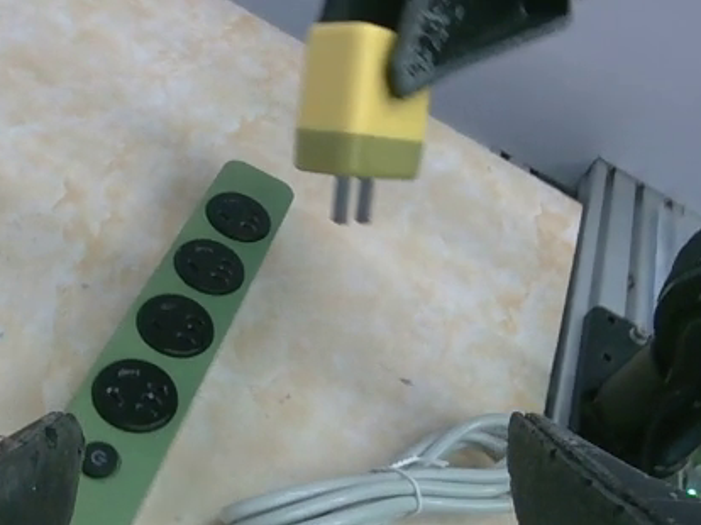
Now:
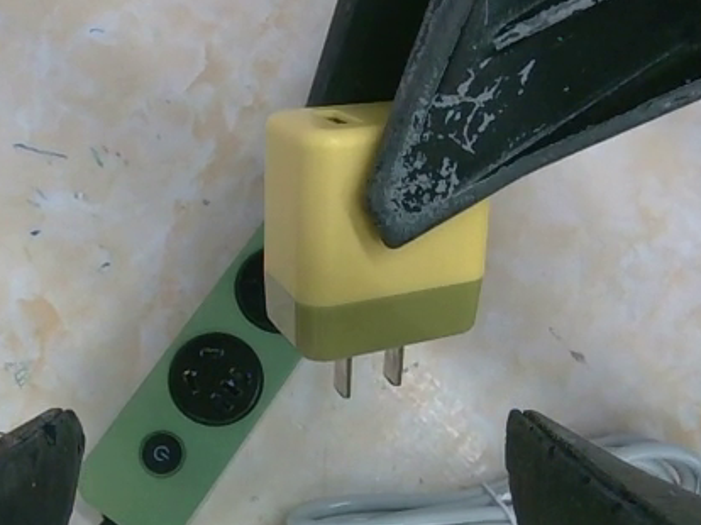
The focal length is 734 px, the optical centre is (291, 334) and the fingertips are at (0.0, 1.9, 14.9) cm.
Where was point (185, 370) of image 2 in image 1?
[107, 388]
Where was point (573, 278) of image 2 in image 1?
[384, 329]
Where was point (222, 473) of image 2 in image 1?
[158, 471]
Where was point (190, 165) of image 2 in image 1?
[65, 259]
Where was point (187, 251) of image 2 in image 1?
[75, 323]
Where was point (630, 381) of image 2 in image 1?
[448, 395]
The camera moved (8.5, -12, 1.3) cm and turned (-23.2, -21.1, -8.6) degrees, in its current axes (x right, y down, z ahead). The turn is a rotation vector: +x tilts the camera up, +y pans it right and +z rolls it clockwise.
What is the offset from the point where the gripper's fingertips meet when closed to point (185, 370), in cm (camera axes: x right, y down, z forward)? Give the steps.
Same point in image 1: (107, 388)
Lens distortion: small
Corrected for the turn = (107, 388) rotated by (23.2, 21.1, 8.6) degrees = (399, 73)
Parallax in y = 73 - 370 = -297 px
Pixels from centre = 73 - 334 = -261 px
Depth = (focal length * move down - pixels from centre * move ahead) / parallax = (734 * (-12) - (-261) * 1.3) / (-297) = (-8808 - (-339.3)) / (-297) = -8468.7 / (-297) = 28.5 cm
Right of the camera = (x - centre x) * depth / focal length = (185 - 291) * 28.5 / 734 = -4.1 cm
Down from the camera = (y - centre y) * depth / focal length = (370 - 334) * 28.5 / 734 = 1.4 cm
Offset = (right, down, depth) - fingertips = (-4.1, 1.4, 28.5) - (0.0, 1.9, 14.9) = (-4.1, -0.5, 13.6) cm
If I closed now, would that point be between the fingertips? no
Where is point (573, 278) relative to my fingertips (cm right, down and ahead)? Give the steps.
Same point in image 1: (384, 329)
Lens distortion: small
Corrected for the turn = (384, 329) rotated by (23.2, 21.1, 8.6) degrees = (740, 30)
Parallax in y = 30 - 278 = -248 px
Pixels from centre = 30 - 334 = -304 px
Depth = (focal length * move down - pixels from centre * move ahead) / parallax = (734 * (-12) - (-304) * 1.3) / (-248) = (-8808 - (-395.2)) / (-248) = -8412.8 / (-248) = 33.9 cm
Right of the camera = (x - centre x) * depth / focal length = (573 - 291) * 33.9 / 734 = 13.0 cm
Down from the camera = (y - centre y) * depth / focal length = (278 - 334) * 33.9 / 734 = -2.6 cm
Offset = (right, down, depth) - fingertips = (13.0, -2.6, 33.9) - (0.0, 1.9, 14.9) = (13.0, -4.5, 19.0) cm
If I closed now, would that point be between the fingertips? no
